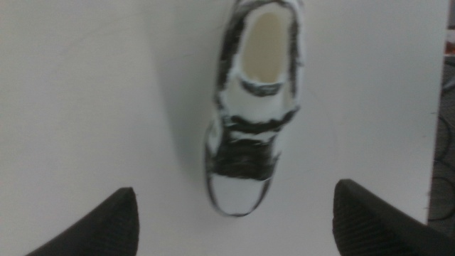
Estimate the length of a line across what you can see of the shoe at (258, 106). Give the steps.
True size: about 5.1 cm
Edge pixels: (214, 99), (295, 113)
Size in the image = sqrt((295 - 214)^2 + (113 - 99)^2) = 82 px
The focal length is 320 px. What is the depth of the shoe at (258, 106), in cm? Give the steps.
Distance from the camera = focal length * true size / size in the image = 320 * 5.1 / 82 = 19.9 cm
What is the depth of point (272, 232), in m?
0.279
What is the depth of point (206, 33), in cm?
22.4
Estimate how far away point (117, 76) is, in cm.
23.5
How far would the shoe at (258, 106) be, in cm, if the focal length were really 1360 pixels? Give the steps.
Distance from the camera = focal length * true size / size in the image = 1360 * 5.1 / 82 = 84.6 cm
